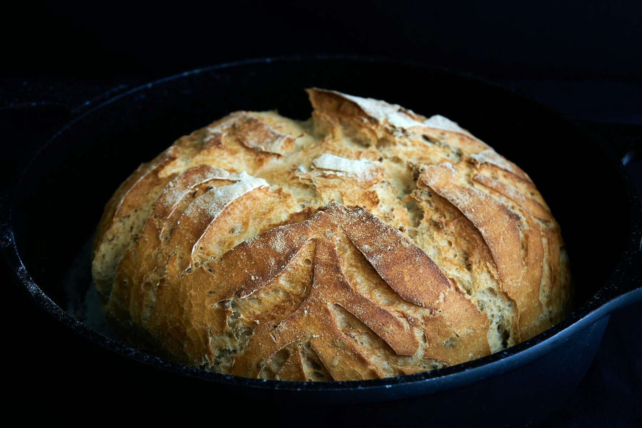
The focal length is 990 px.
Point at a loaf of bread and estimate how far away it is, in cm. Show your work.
Pixel: (330, 245)
Edge pixels: (96, 245), (561, 245)
Apparent size = 561 - 96 = 465 px
True size: about 21.5 cm
Depth = focal length * true size / apparent size = 990 * 21.5 / 465 = 45.8 cm
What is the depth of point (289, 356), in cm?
42.6
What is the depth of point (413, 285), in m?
0.434
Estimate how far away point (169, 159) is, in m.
0.509
